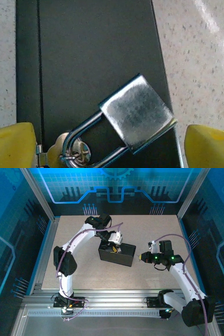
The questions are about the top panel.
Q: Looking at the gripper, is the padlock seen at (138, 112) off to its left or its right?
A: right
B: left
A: A
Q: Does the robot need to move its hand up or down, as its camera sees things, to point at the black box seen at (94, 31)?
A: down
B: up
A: B
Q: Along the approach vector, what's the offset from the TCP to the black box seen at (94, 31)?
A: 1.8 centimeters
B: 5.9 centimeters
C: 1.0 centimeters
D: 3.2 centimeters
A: B
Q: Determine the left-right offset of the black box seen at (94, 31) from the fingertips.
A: Left 0.9 centimeters
